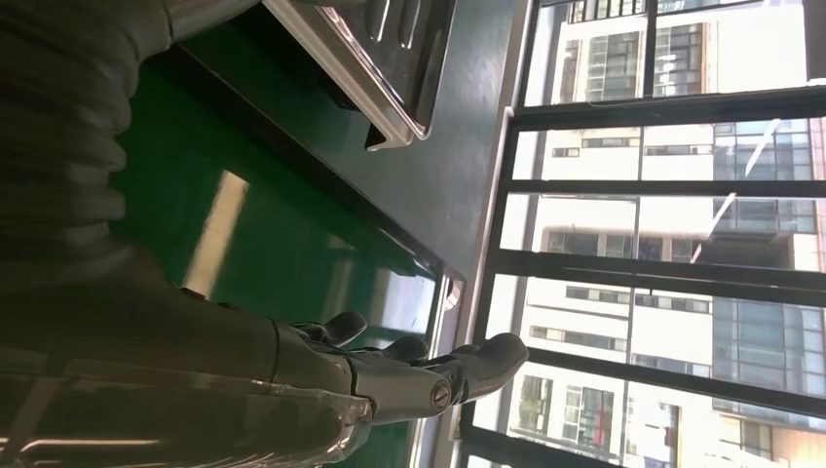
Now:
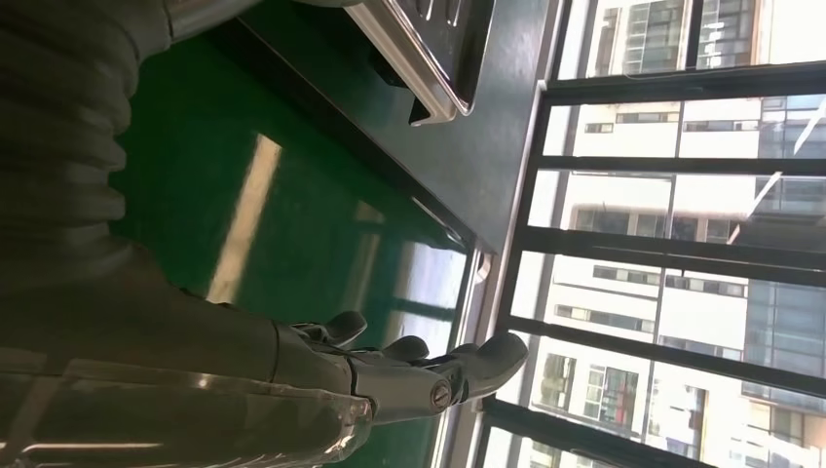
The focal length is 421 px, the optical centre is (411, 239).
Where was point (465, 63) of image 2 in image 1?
[418, 85]
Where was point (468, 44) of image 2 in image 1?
[422, 66]
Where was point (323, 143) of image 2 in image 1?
[277, 170]
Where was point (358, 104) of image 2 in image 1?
[312, 130]
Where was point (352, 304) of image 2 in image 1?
hidden
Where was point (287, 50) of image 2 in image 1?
[230, 72]
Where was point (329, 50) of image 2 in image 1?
[278, 73]
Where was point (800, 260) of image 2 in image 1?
[758, 277]
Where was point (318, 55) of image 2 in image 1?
[265, 78]
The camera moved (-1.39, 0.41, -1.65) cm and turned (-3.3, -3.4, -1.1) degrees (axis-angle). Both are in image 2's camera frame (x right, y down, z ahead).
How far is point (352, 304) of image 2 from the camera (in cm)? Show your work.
In image 1: hidden, so can't triangulate
Depth ≈ 45.5 cm
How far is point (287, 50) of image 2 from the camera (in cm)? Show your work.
In image 1: (230, 72)
Lens distortion: small
With the camera's turn undone = (230, 72) rotated by (3.3, 3.4, 1.1) degrees = (258, 44)
Shift in x = 258 - 287 = -29 px
Pixels from centre = 258 - 411 = -153 px
Depth = (focal length * move right - pixels from centre * move ahead) / shift = (421 * (-1.39) - (-153) * (-1.65)) / (-29) = (-585.19 - 252.45) / (-29) = -837.64 / (-29) = 28.9 cm
